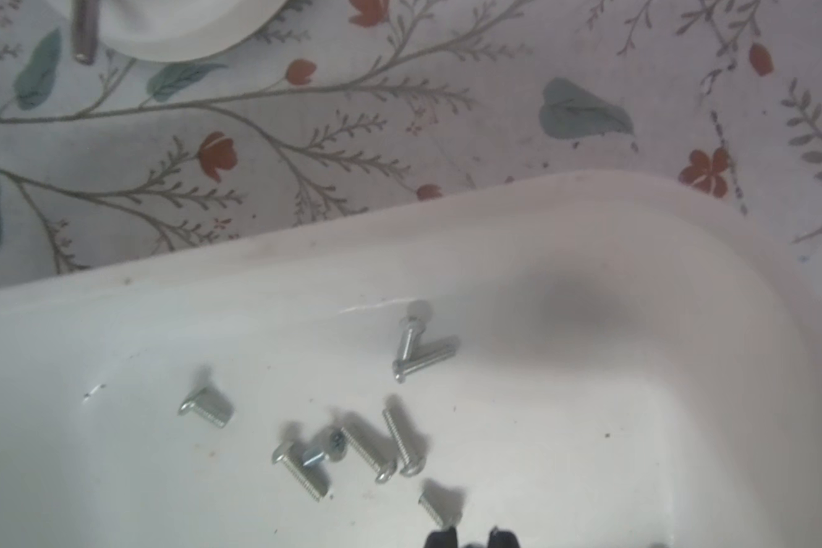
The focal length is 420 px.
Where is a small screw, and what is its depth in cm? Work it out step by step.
Position in the image: (206, 402)
Opposite edges: (186, 398), (233, 412)
Size in the image = sqrt((233 - 186)^2 + (412 - 398)^2) = 49 px
True size ≈ 1.8 cm
Distance = focal length * true size / size in the image = 420 * 1.8 / 49 = 15.4 cm
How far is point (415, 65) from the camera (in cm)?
14.4
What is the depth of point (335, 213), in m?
0.150
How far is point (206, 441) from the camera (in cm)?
15.8
